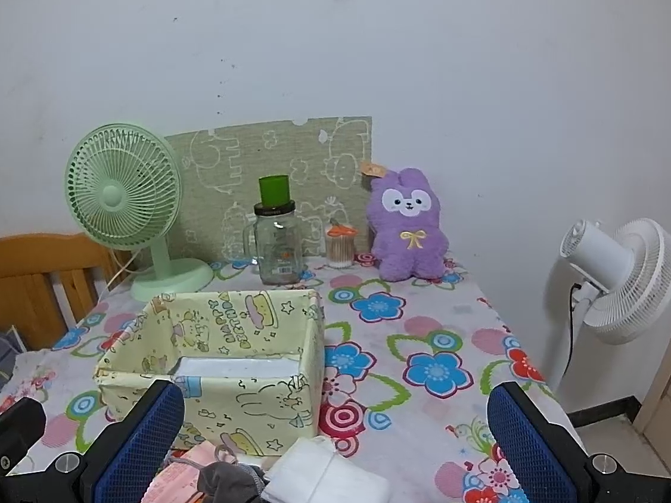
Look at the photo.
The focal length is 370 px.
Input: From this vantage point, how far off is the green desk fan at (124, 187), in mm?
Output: Roughly 483 millimeters.
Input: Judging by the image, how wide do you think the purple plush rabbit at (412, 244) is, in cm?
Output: Roughly 11.9 centimeters.
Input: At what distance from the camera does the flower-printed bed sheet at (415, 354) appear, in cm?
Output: Roughly 43.9 centimeters.
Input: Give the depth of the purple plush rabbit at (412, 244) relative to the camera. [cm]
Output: Roughly 61.7 centimeters.
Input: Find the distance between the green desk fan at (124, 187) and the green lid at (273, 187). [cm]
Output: Roughly 24.5 centimeters.
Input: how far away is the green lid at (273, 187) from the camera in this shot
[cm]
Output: Roughly 59.1 centimeters.
